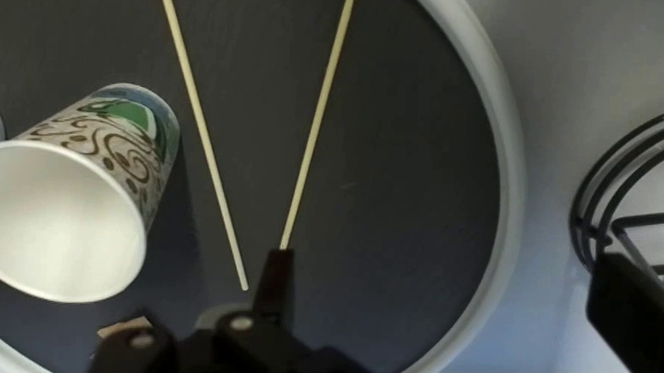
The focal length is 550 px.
> Checking: how far is the round tray @ (510, 135) from my camera right now?
The round tray @ (510, 135) appears at a camera distance of 34.4 centimetres.
> From where this photo was taken, how far away is the point at (625, 235)?
Measured from the camera, the point at (625, 235) is 37.3 centimetres away.
> distance from the point at (551, 93) to the round tray @ (510, 135)?
The distance from the point at (551, 93) to the round tray @ (510, 135) is 3.5 centimetres.
> Find how much deeper the wooden stirrer @ (319, 109) is than the point at (100, 293) in this image.
Compared with the point at (100, 293), the wooden stirrer @ (319, 109) is farther from the lens by 6.3 centimetres.
> Camera distance of the point at (109, 209)?
The distance between the lens and the point at (109, 209) is 27.0 centimetres.
> Between the point at (551, 93) and the point at (590, 372), what's closest to the camera?
In the comparison between the point at (551, 93) and the point at (590, 372), the closer to the camera is the point at (551, 93).
> Estimate the distance between the camera and the point at (137, 174).
The distance between the lens and the point at (137, 174) is 27.2 centimetres.
> What's the range from the camera to the point at (315, 154)?
The point at (315, 154) appears at a camera distance of 36.0 centimetres.
